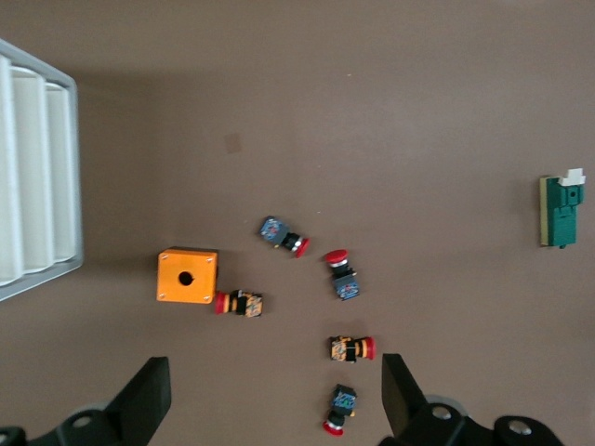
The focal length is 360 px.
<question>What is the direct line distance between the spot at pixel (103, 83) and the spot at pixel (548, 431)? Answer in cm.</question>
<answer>63.0 cm</answer>
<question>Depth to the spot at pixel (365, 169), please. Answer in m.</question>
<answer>0.592 m</answer>
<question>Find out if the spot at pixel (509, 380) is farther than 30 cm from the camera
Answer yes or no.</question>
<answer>yes</answer>
